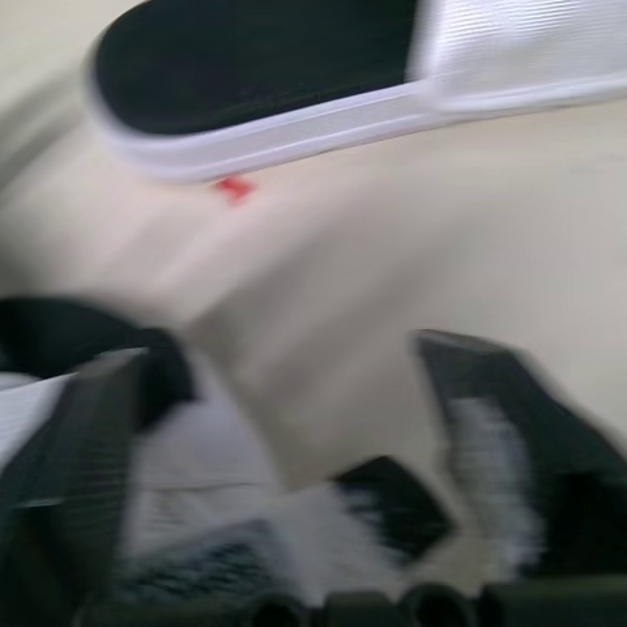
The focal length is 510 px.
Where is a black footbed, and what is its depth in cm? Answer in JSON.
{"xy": [182, 65], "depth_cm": 17.6}
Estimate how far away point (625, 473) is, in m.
0.06
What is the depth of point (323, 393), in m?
0.15
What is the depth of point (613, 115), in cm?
16.9
